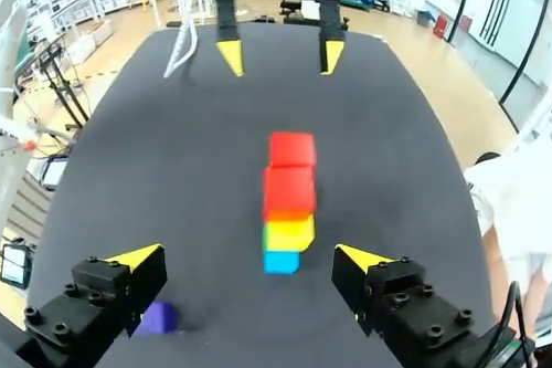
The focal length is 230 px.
Suppose the picture is drawn on a screen starting at its top row. Which shows up first, the purple cube @ 158,321 or the red cube @ 290,147?
the red cube
If a sheet slid horizontally across the camera's lens and covered the purple cube @ 158,321 before the yellow cube @ 286,235, which side did it come in from, right or left?
left
Suppose the purple cube @ 158,321 leans over sideways onto the yellow cube @ 286,235. Which side of the purple cube @ 158,321 should be propped, left or right, camera's view?
right
